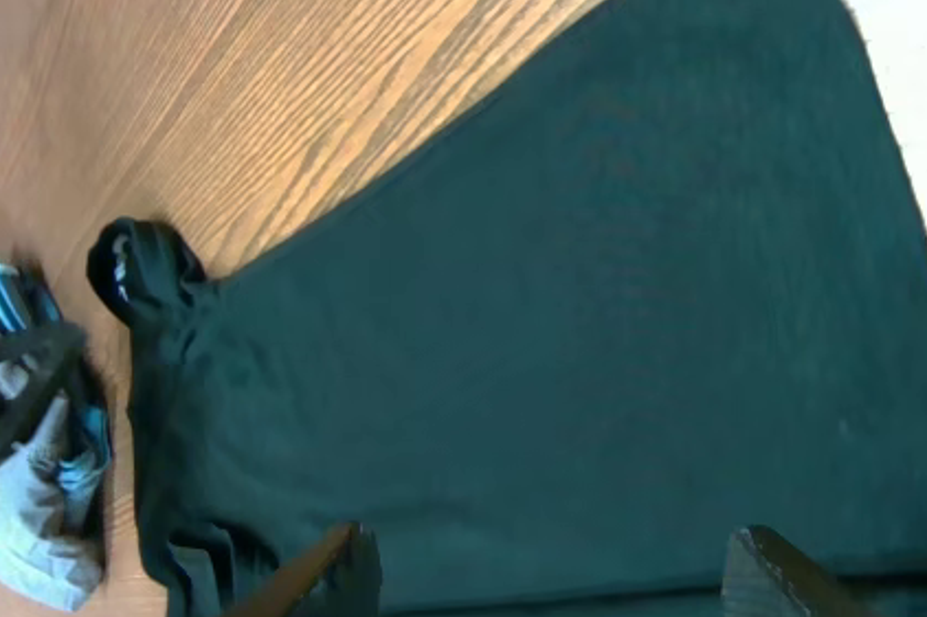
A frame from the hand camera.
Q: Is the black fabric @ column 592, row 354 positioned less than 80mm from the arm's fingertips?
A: no
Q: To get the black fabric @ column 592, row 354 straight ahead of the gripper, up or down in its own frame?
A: down
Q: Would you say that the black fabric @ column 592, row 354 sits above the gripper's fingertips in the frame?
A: yes
